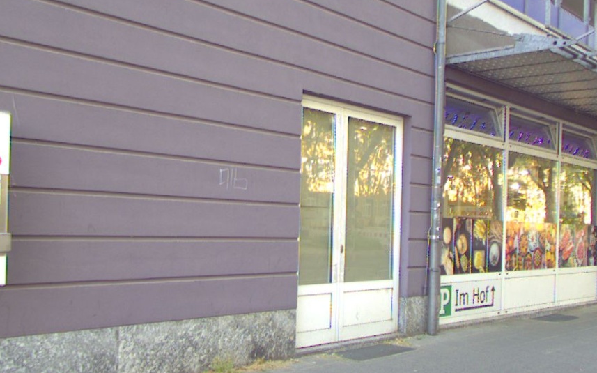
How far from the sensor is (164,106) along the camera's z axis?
5.34 m

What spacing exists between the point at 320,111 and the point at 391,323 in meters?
2.52

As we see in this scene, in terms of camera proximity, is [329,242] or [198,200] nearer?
[198,200]

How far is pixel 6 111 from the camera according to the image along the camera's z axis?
4.34 metres

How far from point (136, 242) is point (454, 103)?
6.44 metres

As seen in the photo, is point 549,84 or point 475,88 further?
point 549,84

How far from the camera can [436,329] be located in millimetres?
8279

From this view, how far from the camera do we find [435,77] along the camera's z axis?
8.46m

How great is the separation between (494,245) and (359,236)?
3.11 meters

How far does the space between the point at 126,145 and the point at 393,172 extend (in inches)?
151

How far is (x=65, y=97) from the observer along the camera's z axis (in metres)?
4.66

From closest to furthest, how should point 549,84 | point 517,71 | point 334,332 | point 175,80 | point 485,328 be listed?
point 175,80
point 334,332
point 485,328
point 517,71
point 549,84

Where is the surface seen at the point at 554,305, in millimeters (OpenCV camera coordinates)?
(3974, 1808, 11296)

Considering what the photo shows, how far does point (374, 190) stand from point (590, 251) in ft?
21.6

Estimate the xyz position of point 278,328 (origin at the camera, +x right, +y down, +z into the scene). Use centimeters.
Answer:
(-19, 125, 633)

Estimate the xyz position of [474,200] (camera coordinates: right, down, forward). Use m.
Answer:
(7.02, 0.57, 28.92)

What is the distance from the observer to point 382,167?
7.95m

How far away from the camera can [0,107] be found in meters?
4.28

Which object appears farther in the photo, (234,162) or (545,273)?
(545,273)

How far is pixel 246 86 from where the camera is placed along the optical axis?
19.9 ft

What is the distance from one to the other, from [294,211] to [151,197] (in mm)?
1670

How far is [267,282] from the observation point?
246 inches

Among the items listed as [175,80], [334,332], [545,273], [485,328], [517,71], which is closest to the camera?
[175,80]
